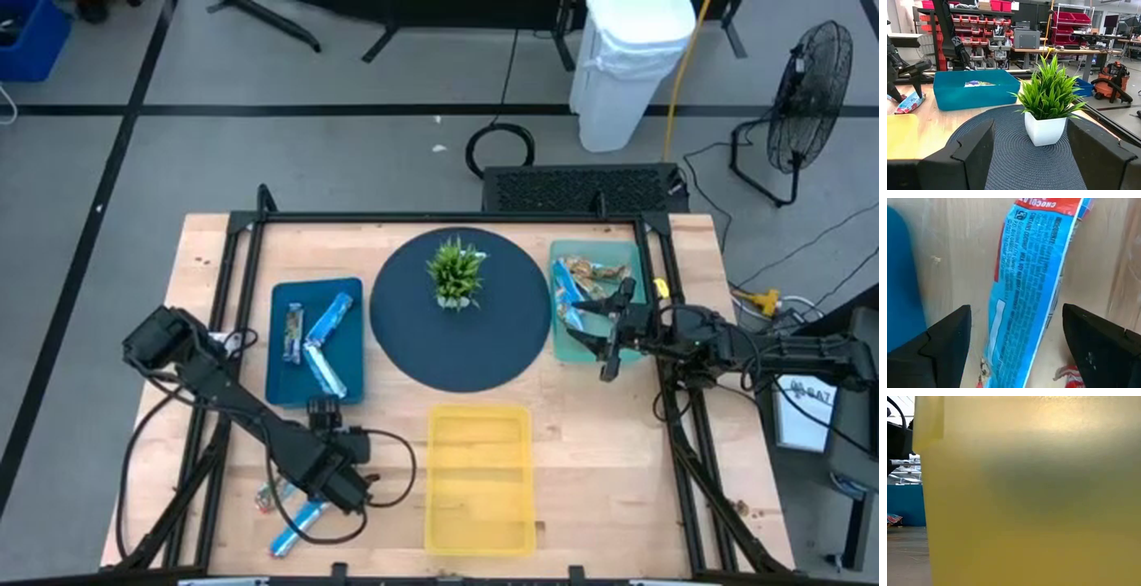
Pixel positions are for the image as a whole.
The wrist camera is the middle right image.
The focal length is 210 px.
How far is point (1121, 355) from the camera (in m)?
0.062
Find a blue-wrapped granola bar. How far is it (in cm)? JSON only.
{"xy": [1030, 284], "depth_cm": 10.0}
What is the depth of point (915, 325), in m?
0.145
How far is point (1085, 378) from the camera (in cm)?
8.4
